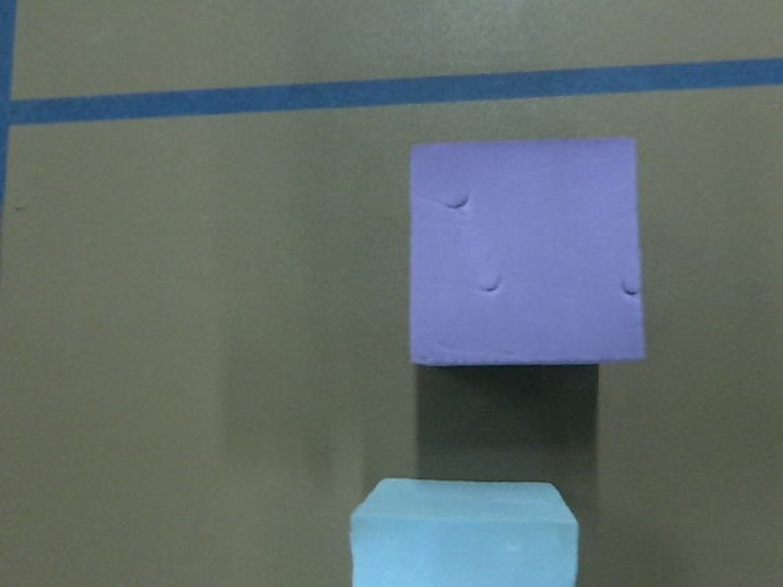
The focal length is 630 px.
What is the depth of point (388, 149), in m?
0.235
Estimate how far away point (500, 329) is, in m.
0.166
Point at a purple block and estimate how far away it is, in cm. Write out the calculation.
Pixel: (526, 257)
Opposite edges: (412, 256), (639, 249)
Size in pixels = √((639 − 412)² + (256 − 249)²) = 227 px
Real size ≈ 6.0 cm
Distance from the camera = focal length × real size / size in pixels = 630 × 6.0 / 227 = 16.7 cm
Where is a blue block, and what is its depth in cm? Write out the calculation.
Pixel: (444, 550)
Opposite edges: (353, 549), (575, 549)
Size in pixels = 575 − 353 = 222 px
Real size ≈ 5.7 cm
Distance from the camera = focal length × real size / size in pixels = 630 × 5.7 / 222 = 16.2 cm
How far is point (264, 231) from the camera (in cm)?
23.5
